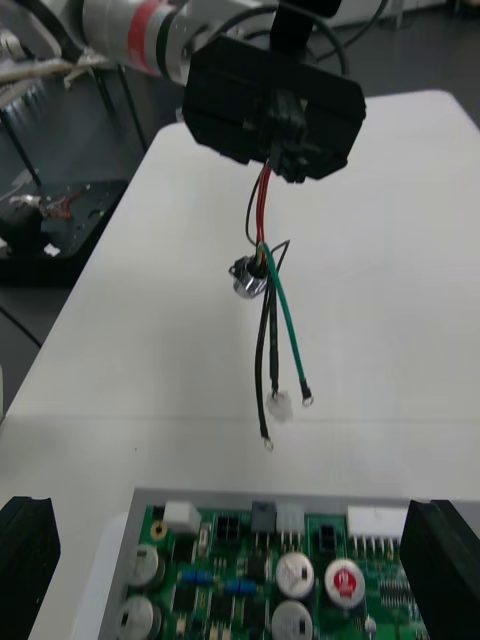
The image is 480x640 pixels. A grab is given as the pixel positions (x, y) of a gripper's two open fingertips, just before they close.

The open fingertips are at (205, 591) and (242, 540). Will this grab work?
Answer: No

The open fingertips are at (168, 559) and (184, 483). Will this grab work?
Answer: Yes

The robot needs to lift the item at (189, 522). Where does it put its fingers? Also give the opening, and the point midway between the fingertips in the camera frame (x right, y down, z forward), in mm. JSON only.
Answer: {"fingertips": [[165, 543], [203, 500]], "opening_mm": 29, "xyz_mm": [-26, 108, 210]}

